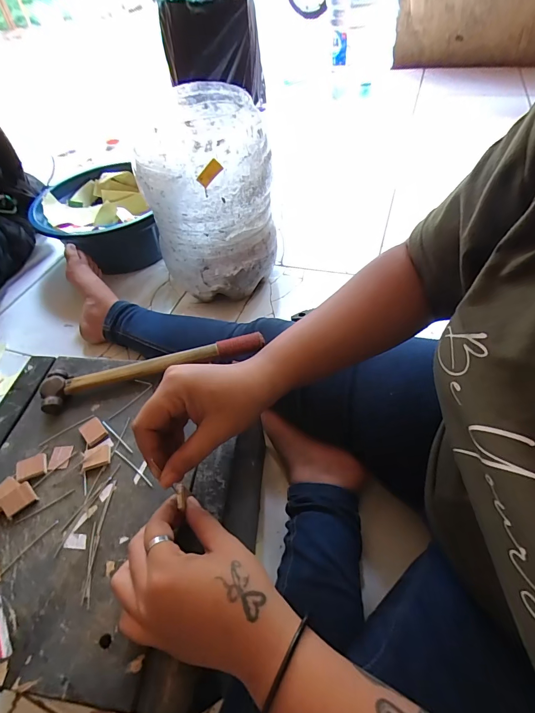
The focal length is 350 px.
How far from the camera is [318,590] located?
34.8cm

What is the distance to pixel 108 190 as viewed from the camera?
0.938 meters

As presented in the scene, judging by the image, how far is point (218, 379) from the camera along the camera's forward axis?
252 mm

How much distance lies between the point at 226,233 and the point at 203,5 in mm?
1404

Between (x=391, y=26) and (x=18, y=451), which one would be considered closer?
(x=18, y=451)

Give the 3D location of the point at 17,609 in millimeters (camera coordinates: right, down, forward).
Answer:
(-187, 189, 261)

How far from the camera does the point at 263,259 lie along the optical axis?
0.695 metres

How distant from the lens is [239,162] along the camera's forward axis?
0.548m

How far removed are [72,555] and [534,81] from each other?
2245 millimetres

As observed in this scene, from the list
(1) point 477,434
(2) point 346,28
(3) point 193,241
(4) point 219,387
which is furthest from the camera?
(2) point 346,28

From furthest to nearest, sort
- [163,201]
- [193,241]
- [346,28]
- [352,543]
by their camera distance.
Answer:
[346,28]
[193,241]
[163,201]
[352,543]

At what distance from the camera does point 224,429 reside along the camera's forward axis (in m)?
0.254

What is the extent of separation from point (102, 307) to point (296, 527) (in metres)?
0.526

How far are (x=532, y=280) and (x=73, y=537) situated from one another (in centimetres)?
37.3

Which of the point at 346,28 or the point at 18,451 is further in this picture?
the point at 346,28

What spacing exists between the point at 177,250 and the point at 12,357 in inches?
16.27

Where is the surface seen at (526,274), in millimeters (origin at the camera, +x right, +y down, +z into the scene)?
(145, -46, 195)

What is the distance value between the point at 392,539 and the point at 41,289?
2.890ft

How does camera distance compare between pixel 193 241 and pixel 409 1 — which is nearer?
pixel 193 241

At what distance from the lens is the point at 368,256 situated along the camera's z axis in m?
2.602

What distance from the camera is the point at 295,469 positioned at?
1.532 ft

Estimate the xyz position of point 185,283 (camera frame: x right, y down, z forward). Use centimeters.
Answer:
(-16.8, -15.1, 71.8)

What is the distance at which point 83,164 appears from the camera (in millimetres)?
1483
